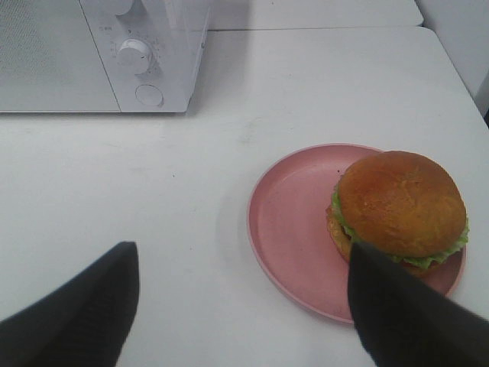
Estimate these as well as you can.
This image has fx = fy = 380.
[request] Work out how far left or right the pink plate at column 294, row 229 is from the claw. Answer in centimetres. Roughly is fine.
[reply] 6 centimetres right
[request] Work out how far left or right the burger at column 402, row 206 is from the claw. Answer in centimetres. Roughly is fine.
[reply] 13 centimetres right
[request] How far is the burger at column 402, row 206 in front of your fingers, counting only the direction they point (centimetres)? Roughly is fine.
[reply] ~17 centimetres
[request] Advance the TCP 18 centimetres along its approach direction: would it remain short of the pink plate at column 294, row 229? Yes or no?
[reply] yes
